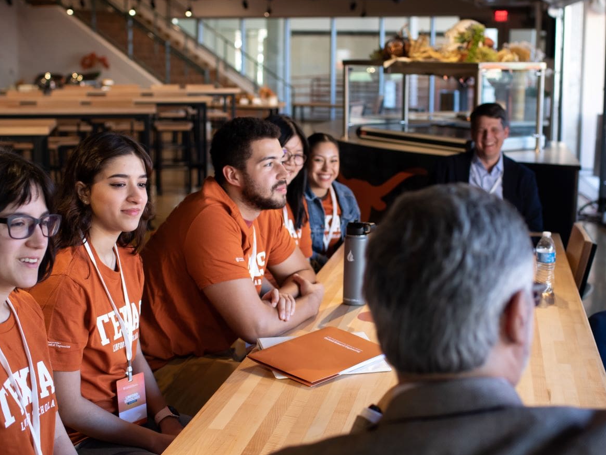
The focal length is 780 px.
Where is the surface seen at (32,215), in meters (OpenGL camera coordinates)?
(-0.55, 0.02, -1.61)

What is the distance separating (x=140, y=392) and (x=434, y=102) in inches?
252

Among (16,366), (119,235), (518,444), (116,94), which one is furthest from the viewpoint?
(116,94)

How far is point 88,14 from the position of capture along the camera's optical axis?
60.9ft

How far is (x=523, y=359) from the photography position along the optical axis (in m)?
0.88

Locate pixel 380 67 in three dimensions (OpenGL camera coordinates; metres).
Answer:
(0.64, 1.31, -6.38)

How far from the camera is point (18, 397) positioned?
159cm

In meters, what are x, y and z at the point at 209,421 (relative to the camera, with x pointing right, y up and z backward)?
(-0.20, -0.41, -1.68)

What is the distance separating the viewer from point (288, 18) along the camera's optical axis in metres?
17.8

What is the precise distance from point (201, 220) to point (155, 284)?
310mm

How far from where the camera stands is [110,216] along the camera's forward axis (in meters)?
2.16

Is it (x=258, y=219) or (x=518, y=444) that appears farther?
(x=258, y=219)

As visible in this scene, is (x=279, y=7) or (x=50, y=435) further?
(x=279, y=7)

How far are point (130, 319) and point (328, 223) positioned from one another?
1.88 m

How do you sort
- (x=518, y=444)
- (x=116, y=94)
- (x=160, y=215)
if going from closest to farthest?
(x=518, y=444) < (x=160, y=215) < (x=116, y=94)

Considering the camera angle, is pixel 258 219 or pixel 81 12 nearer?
pixel 258 219

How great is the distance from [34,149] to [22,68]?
13.8 metres

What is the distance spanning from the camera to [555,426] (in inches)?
31.8

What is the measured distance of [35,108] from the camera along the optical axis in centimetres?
843

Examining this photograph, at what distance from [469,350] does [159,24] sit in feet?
61.3

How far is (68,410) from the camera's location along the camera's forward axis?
199cm

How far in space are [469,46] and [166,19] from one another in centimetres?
1397

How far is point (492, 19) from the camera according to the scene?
14.3m
